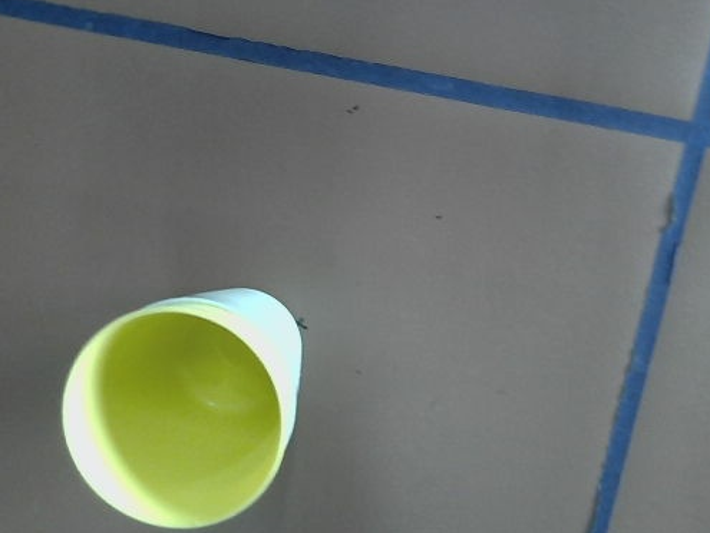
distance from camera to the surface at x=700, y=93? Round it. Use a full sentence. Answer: In camera coordinates, the surface at x=700, y=93 has a depth of 0.30 m.
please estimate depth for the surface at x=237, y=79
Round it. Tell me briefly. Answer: The scene depth at the surface at x=237, y=79 is 0.31 m.
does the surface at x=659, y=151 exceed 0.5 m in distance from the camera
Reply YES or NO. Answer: NO.
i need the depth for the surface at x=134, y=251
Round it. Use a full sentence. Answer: The surface at x=134, y=251 lies at roughly 0.32 m from the camera.
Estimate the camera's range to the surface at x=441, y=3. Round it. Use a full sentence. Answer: The surface at x=441, y=3 lies at roughly 0.30 m from the camera.
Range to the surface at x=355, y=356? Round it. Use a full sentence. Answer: The distance between the lens and the surface at x=355, y=356 is 0.33 m.
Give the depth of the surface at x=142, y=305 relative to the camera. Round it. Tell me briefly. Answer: The scene depth at the surface at x=142, y=305 is 0.33 m.
